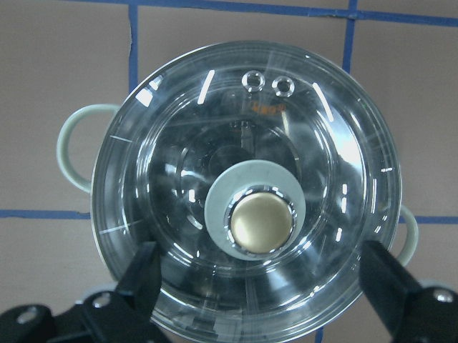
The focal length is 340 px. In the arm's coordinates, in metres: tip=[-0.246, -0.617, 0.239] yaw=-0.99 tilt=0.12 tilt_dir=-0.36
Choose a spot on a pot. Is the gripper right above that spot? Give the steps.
Pot: pixel (268, 239)
Where the gripper would land: (249, 227)
Error right in the image ≈ 0.010 m
Error up in the image ≈ -0.008 m
Image right, in the arm's axes = (cos(yaw), sin(yaw)) = (cos(-0.99), sin(-0.99)) = (0.549, -0.836)
Image up, in the arm's axes = (-sin(yaw), cos(yaw)) = (0.836, 0.549)
Move = error right × image right + error up × image up = 0.010 × (0.549, -0.836) + (-0.008) × (0.836, 0.549) = (-0.001, -0.013) m
Goal = tip + move = (-0.246, -0.617) + (-0.001, -0.013) = (-0.247, -0.630) m
Distance to move = √((-0.001)² + (-0.013)²) = 0.013 m
Lined up (within 0.02 m)? 0.013 < 0.02, so yes
